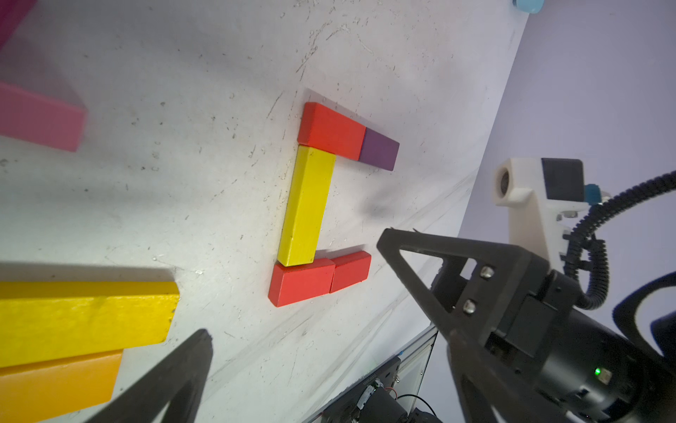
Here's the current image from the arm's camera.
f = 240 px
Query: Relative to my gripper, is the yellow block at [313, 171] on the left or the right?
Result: left
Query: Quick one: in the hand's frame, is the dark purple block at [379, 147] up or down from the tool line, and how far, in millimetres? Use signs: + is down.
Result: -34
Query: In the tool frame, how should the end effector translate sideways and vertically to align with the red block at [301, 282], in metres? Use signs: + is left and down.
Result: (0.027, 0.058)
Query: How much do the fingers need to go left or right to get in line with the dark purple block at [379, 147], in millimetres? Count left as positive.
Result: -45
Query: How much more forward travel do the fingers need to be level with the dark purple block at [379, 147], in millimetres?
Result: 168
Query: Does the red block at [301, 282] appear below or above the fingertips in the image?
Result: above
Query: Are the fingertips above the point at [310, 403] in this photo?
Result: yes
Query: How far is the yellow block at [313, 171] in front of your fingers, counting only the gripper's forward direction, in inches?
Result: 4.4
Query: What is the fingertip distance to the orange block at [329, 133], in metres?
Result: 0.137
